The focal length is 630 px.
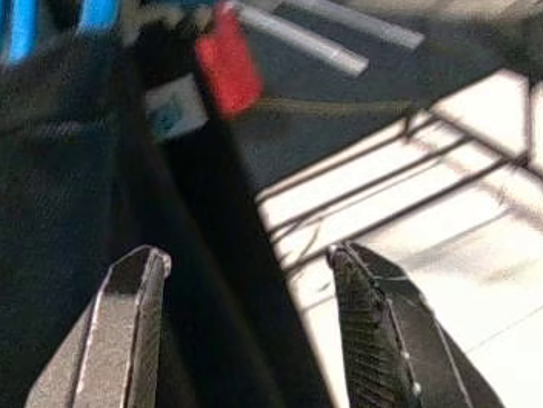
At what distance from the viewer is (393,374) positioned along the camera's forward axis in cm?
8.1

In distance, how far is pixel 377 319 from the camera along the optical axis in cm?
8.9

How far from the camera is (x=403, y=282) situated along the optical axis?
3.73 inches

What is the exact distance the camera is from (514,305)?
1.14 metres

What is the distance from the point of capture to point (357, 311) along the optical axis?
98 mm
